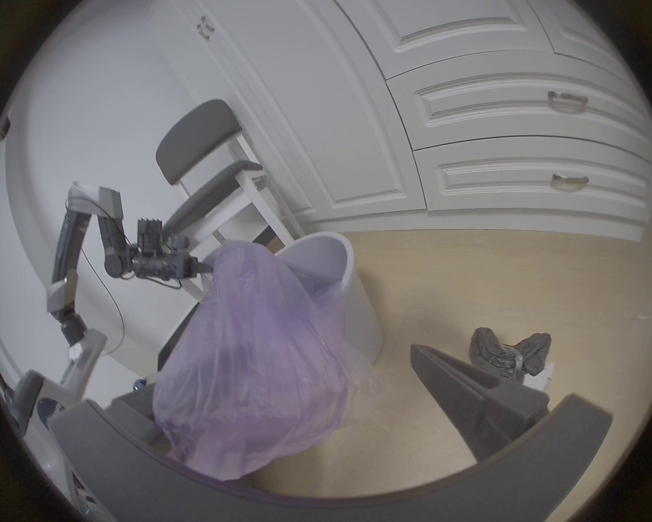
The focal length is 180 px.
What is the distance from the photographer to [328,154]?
0.51 metres

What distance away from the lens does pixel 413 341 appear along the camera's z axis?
325 millimetres

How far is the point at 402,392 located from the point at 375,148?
570 millimetres

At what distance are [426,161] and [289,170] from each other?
501 mm

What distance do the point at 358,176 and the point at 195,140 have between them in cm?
65.0

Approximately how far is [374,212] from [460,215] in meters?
0.28

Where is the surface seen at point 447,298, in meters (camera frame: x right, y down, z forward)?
(0.274, 0.084, 0.346)

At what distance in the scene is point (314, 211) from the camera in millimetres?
771

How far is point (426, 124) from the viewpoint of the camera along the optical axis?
0.31 m

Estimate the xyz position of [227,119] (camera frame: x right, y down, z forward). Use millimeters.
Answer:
(-373, -536, 500)

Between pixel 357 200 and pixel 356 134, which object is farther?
pixel 357 200

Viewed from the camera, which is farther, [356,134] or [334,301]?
[356,134]

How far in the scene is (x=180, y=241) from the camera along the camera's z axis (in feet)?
1.02

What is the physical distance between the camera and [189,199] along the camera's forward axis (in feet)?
1.08

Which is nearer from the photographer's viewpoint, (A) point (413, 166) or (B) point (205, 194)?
(B) point (205, 194)

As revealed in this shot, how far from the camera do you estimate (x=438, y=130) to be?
0.30 meters

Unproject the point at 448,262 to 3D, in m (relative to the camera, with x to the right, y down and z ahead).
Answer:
(0.322, 0.002, 0.410)

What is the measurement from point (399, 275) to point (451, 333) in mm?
212

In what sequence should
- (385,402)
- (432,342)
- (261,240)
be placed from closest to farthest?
1. (385,402)
2. (432,342)
3. (261,240)

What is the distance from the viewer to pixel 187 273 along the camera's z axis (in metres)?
0.30

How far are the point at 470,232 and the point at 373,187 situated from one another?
1.084 ft

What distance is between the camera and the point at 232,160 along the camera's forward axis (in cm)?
90.5

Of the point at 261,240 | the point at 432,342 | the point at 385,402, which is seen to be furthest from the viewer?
the point at 261,240
